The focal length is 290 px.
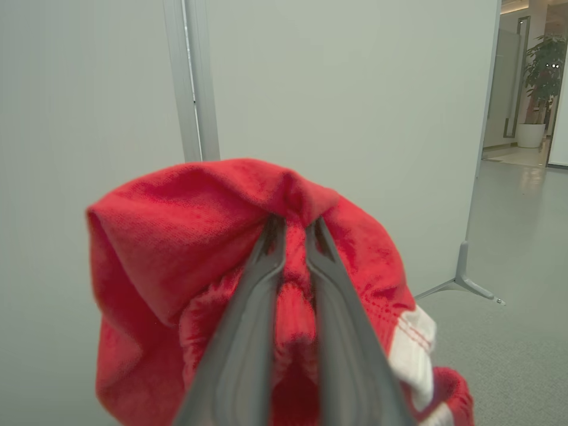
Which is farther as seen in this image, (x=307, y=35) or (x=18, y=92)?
(x=307, y=35)

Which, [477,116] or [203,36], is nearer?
[203,36]

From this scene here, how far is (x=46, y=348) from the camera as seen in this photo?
55.0 cm

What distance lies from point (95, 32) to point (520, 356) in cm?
88.5

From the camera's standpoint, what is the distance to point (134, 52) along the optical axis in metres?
0.500

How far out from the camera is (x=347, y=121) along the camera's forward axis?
759 millimetres

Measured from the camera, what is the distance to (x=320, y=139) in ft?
2.409

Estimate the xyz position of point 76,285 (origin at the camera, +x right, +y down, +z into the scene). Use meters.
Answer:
(-0.394, 0.138, 0.549)

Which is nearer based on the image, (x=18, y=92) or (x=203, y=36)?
(x=18, y=92)

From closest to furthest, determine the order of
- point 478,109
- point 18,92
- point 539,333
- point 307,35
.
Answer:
point 18,92, point 539,333, point 307,35, point 478,109

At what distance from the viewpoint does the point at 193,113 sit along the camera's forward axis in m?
0.574

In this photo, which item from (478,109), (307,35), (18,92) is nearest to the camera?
(18,92)

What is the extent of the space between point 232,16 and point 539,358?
0.826 meters

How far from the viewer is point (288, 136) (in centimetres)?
69.0

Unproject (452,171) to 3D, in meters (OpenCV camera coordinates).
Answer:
(0.606, -0.150, 1.026)

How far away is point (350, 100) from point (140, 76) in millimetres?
496

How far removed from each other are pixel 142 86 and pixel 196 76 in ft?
0.340

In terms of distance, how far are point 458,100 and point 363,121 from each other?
422mm

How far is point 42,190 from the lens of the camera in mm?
486

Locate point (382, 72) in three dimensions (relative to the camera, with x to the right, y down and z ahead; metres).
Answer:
(0.270, -0.384, 0.773)

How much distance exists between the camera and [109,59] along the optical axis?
48.5 centimetres

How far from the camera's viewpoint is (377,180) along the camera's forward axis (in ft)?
2.829

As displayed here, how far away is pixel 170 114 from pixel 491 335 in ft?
2.366
